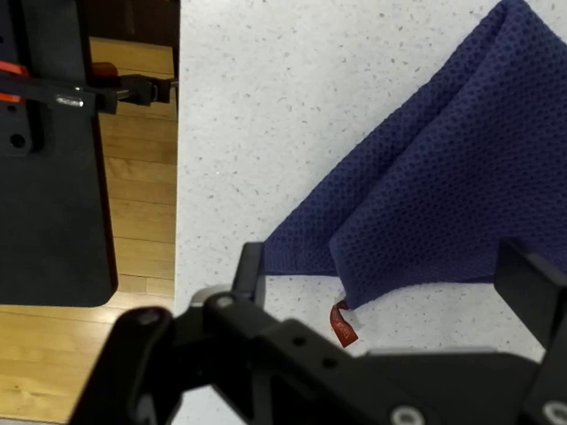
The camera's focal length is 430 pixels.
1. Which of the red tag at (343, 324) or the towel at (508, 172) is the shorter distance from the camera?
The towel
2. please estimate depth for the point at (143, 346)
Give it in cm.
9.7 cm
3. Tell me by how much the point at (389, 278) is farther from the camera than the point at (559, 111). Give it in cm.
4.7 cm
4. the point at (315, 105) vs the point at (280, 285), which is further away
The point at (280, 285)
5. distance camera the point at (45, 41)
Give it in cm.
34.2 cm
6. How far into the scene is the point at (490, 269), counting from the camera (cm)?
28.8 cm
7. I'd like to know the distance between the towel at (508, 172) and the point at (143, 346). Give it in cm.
23.6 cm
